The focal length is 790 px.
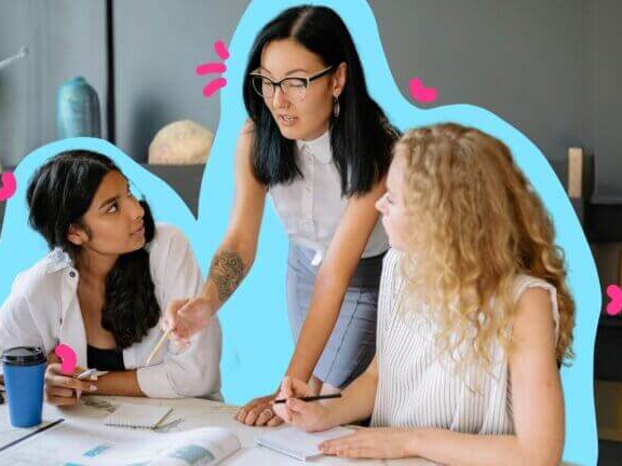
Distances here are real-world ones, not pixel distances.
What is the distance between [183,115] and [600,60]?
100cm

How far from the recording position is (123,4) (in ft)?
6.86

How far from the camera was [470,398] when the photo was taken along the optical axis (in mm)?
1478

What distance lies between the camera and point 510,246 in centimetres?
143

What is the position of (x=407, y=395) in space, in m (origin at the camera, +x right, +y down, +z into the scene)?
(0.19, 0.32, 1.56)

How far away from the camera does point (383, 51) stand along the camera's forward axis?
1.79 meters

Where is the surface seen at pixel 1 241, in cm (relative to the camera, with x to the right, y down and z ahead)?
(-84, 2, 213)

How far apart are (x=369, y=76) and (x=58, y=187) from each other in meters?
0.84

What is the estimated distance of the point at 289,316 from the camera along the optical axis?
193cm

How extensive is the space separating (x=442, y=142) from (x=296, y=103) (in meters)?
0.44

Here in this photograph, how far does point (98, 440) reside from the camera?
1.49 meters

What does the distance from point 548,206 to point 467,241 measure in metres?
0.37

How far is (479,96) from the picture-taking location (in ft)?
5.75

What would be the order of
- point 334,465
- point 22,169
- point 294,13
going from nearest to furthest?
point 334,465, point 294,13, point 22,169

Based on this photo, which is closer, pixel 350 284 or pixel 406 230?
pixel 406 230

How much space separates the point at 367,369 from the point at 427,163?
1.61 ft

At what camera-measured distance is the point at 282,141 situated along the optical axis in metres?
1.86

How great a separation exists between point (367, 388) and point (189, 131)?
810mm

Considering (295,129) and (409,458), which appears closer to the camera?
(409,458)

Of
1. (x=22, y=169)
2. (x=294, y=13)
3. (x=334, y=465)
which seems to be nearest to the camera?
(x=334, y=465)

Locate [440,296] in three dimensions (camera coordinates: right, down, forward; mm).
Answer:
(239, 117, 1480)

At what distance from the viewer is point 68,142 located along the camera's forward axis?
2.10 meters

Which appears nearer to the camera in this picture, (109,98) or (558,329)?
(558,329)
